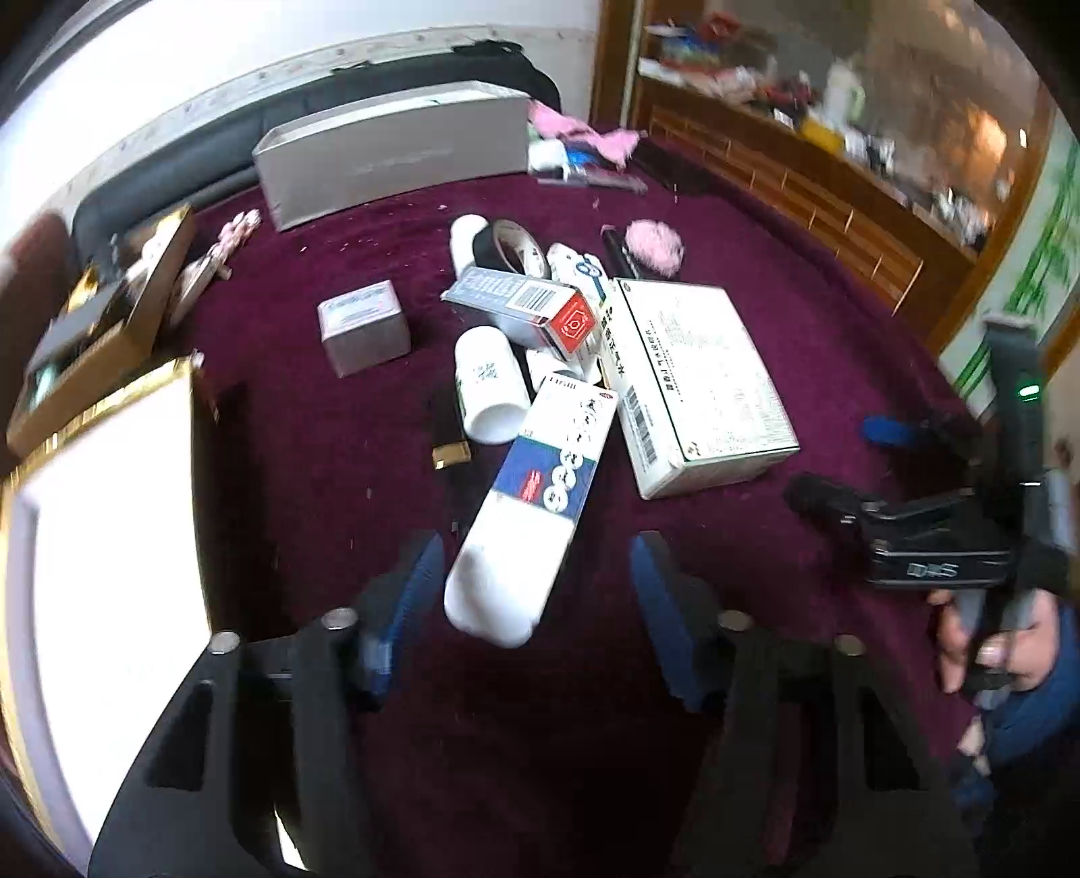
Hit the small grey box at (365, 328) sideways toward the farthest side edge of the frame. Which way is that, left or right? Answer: right
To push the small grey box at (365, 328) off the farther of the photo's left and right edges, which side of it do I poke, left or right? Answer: left
